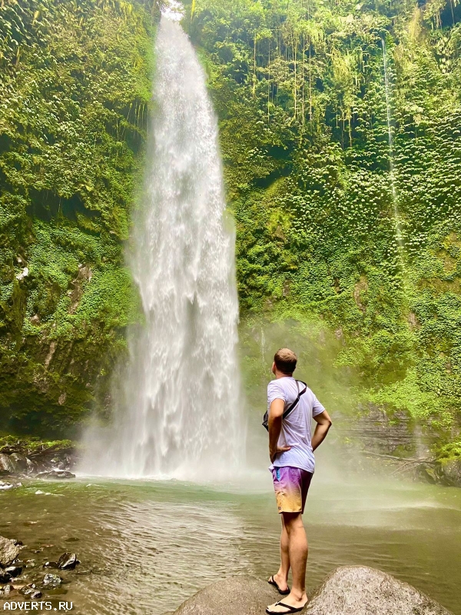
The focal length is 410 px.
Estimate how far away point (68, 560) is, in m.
3.277
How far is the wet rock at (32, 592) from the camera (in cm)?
275.4
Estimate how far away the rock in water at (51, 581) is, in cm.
292.8
